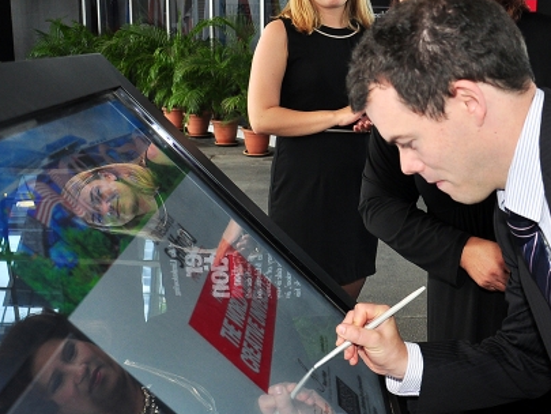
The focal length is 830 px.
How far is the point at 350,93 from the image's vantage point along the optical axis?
1.27 meters

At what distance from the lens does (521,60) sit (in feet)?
3.82

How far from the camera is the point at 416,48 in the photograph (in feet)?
3.76

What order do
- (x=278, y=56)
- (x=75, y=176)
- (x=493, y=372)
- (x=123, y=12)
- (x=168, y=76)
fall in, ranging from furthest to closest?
(x=123, y=12) > (x=168, y=76) > (x=278, y=56) > (x=493, y=372) > (x=75, y=176)

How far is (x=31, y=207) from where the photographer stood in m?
0.89

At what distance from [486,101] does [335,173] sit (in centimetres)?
168

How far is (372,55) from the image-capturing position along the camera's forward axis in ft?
3.95

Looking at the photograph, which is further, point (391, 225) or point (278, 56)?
point (278, 56)

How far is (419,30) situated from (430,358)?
599 millimetres

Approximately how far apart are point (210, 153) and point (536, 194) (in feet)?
31.8

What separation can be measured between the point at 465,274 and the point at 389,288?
316cm

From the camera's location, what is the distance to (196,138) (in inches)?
488

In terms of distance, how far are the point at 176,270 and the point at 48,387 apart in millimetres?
427

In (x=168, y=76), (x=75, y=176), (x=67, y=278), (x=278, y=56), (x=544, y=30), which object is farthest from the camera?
(x=168, y=76)

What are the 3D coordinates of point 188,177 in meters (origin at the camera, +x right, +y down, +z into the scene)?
(-0.14, -0.05, 1.36)

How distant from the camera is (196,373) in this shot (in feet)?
2.91

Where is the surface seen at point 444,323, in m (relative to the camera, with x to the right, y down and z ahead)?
(0.43, 0.30, 2.08)

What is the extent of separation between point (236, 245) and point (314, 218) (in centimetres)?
151

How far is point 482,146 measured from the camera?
3.89 ft

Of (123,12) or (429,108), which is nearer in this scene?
(429,108)

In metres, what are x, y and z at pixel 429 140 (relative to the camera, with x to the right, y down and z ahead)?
(0.22, -0.10, 1.19)

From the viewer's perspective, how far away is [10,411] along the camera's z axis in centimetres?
61

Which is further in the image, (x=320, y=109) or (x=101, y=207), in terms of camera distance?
(x=320, y=109)
